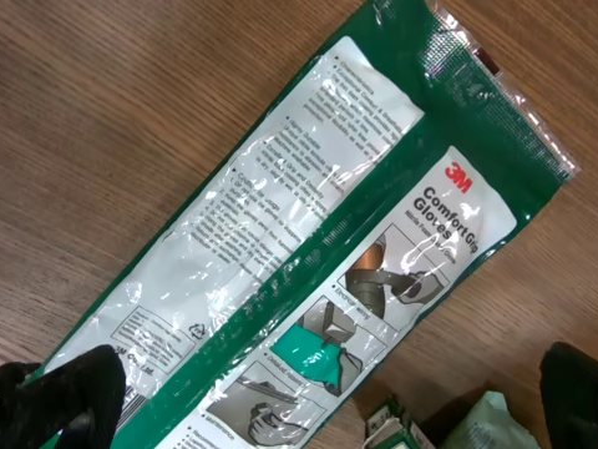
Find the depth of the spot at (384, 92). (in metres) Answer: It's 0.19 metres away.
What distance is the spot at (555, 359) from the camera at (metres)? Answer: Somewhere near 0.08 metres.
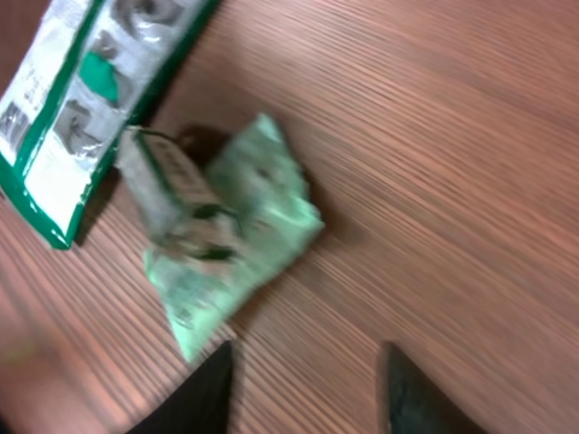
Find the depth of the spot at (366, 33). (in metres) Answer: It's 0.21 metres away.
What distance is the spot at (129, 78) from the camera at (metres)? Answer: Somewhere near 0.26 metres.
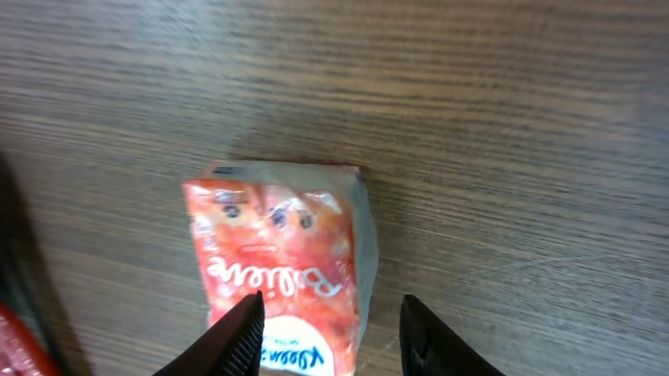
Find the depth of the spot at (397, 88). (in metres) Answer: It's 0.11 metres away.
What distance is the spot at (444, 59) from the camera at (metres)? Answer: Somewhere near 0.10 metres.
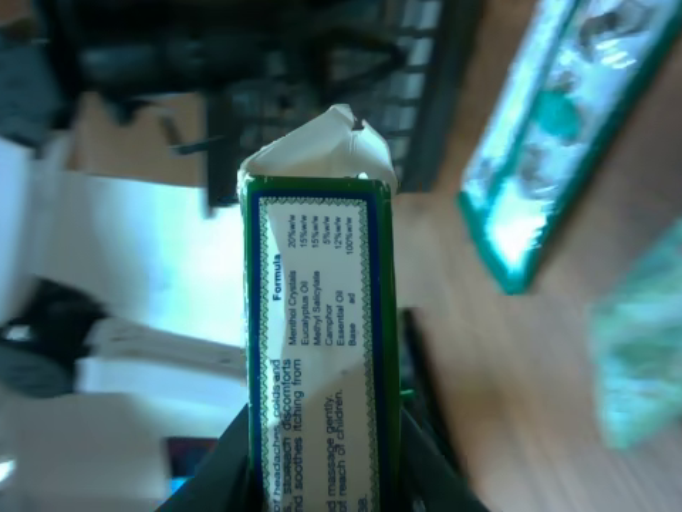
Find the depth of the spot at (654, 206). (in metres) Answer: It's 0.24 metres away.
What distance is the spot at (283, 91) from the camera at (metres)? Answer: Somewhere near 0.31 metres.
